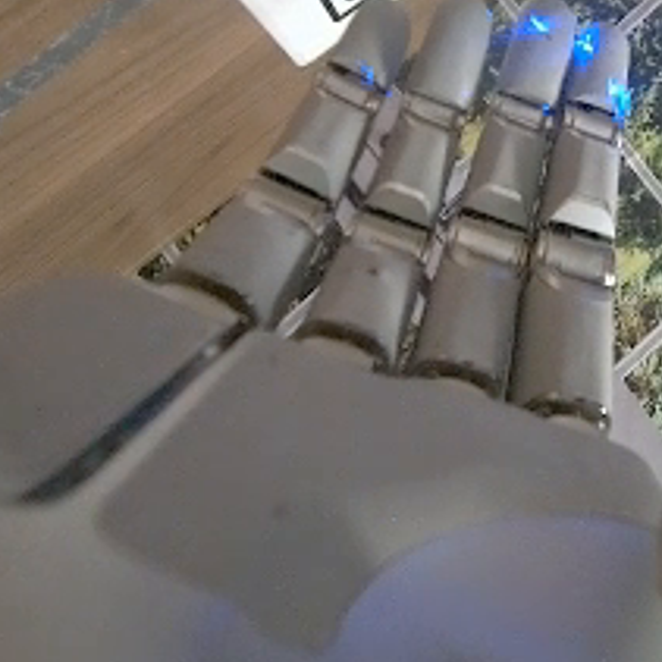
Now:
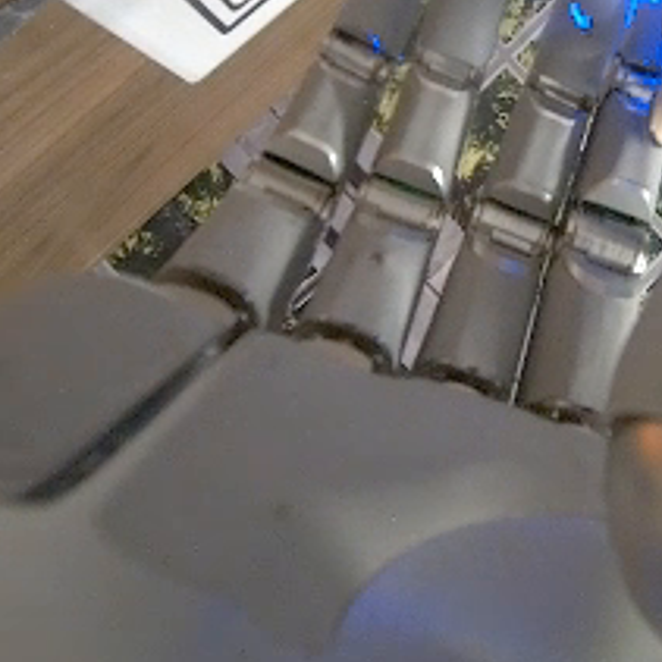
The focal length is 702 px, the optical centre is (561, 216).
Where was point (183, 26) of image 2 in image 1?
[304, 10]
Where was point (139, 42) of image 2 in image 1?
[267, 21]
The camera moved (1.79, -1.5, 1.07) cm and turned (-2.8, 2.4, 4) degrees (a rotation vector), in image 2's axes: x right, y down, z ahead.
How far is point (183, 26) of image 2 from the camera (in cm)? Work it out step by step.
In image 1: (304, 10)
Lens distortion: small, but non-square pixels can throw off triangulation
Estimated depth ≈ 23.0 cm
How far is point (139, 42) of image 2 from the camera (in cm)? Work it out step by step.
In image 1: (267, 21)
Lens distortion: small, but non-square pixels can throw off triangulation
Estimated depth ≈ 21.9 cm
